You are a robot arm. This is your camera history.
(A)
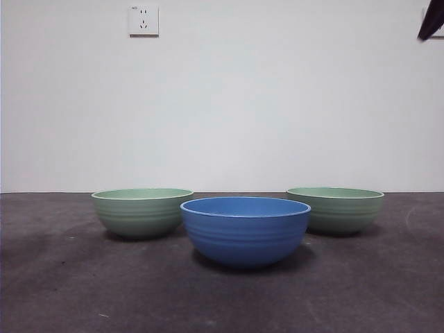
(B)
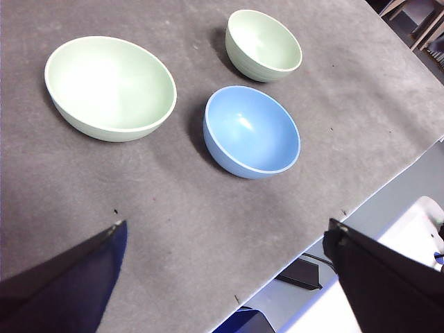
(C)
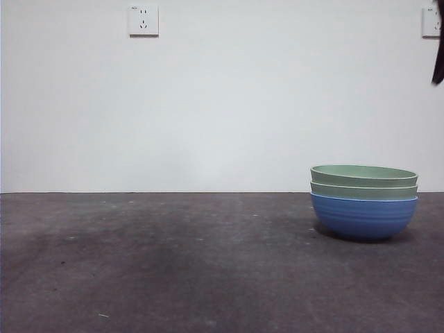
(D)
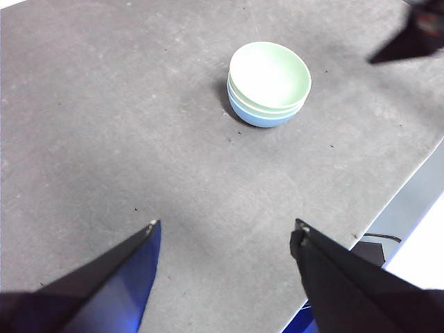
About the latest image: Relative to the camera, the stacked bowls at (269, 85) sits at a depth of 57.0 centimetres.
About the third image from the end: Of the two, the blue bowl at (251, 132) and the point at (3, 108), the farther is the blue bowl at (251, 132).
